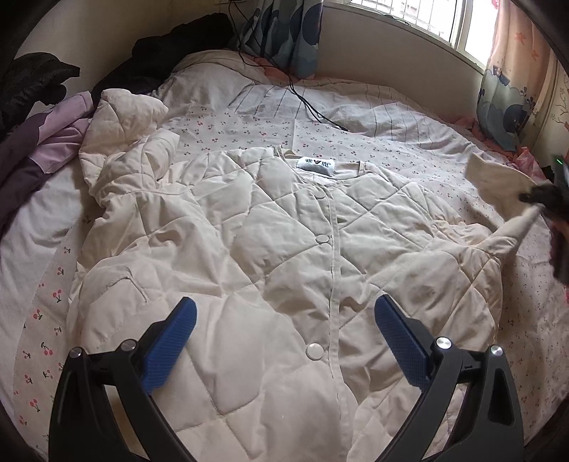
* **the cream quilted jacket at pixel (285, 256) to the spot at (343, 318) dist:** 0.088 m
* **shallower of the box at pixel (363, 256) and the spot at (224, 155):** not in this picture
